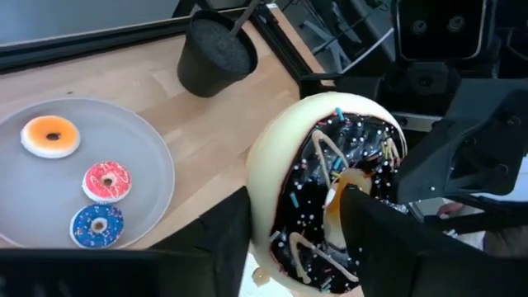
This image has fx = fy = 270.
Input: How far must I translate sideways so my jaws align with the chocolate donut at (331, 190)?
Output: 1.4 centimetres right.
Input: How far should I advance the hand so its fingertips are level with the grey plate at (157, 178)?
Output: 22.3 centimetres.
Input: Need to know: does aligning with the grey plate at (157, 178) require a leftward move of the jaws?
Output: Yes.
